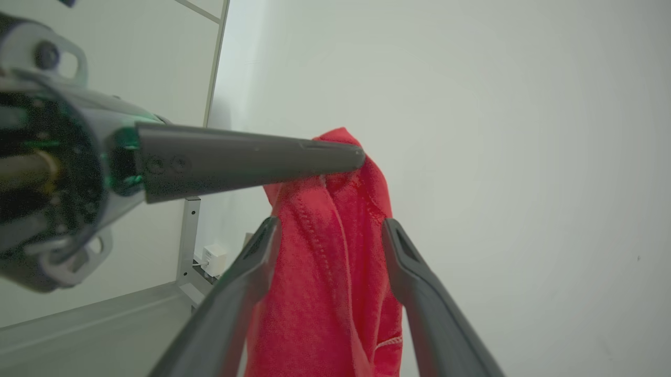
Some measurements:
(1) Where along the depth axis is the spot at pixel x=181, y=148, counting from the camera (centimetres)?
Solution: The camera is 7.4 cm from the spot at pixel x=181, y=148.
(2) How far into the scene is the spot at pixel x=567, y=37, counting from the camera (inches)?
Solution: I'd say 15.5 in.
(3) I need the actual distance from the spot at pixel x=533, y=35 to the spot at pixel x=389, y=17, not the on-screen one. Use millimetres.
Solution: Around 301 mm.
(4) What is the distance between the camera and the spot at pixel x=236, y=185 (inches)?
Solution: Close to 3.5 in.
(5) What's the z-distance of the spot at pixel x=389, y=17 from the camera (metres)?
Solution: 0.572 m.
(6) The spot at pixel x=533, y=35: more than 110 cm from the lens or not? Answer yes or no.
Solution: no
